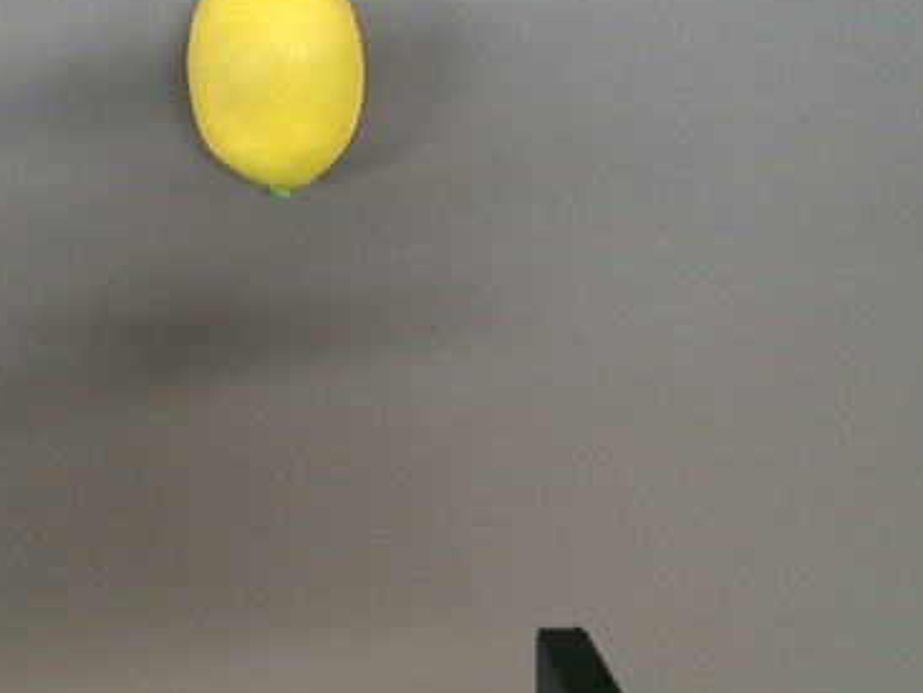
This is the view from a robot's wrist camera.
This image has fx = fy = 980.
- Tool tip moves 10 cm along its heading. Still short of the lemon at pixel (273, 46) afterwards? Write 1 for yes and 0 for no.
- 1
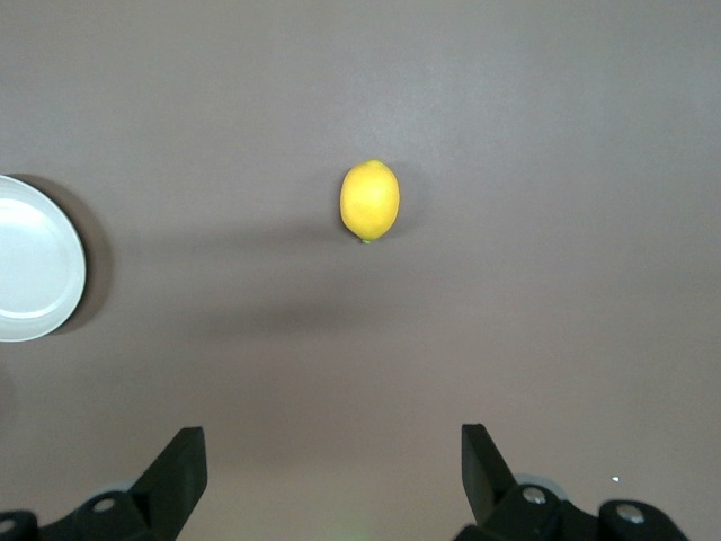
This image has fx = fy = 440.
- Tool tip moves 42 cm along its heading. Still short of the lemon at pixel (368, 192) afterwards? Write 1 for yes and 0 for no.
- 0
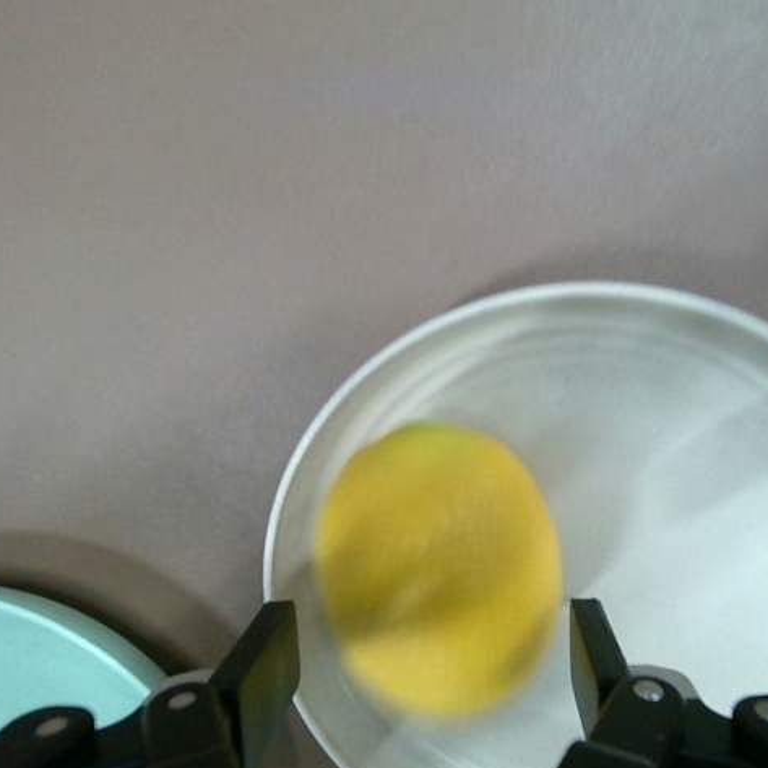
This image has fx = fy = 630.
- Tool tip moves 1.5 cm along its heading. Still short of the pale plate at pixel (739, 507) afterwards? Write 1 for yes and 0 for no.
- 1
